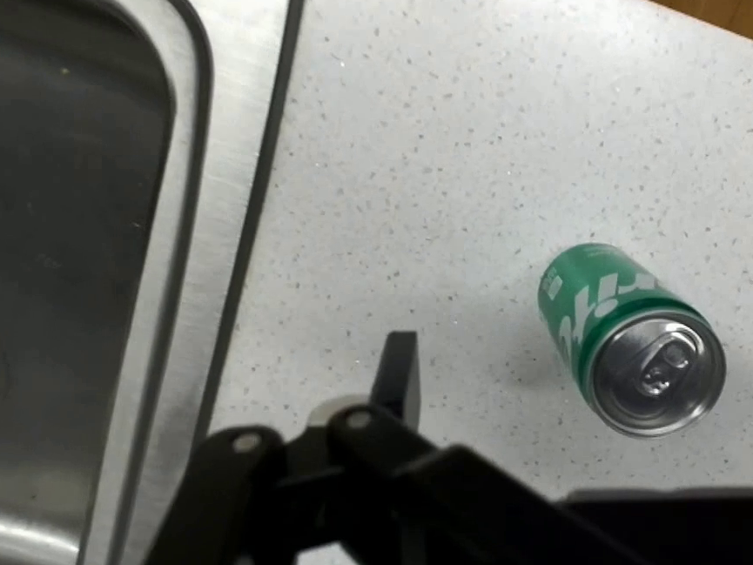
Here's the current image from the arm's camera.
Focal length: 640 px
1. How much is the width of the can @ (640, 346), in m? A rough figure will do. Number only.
0.05
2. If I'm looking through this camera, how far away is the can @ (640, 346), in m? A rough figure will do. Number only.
0.24
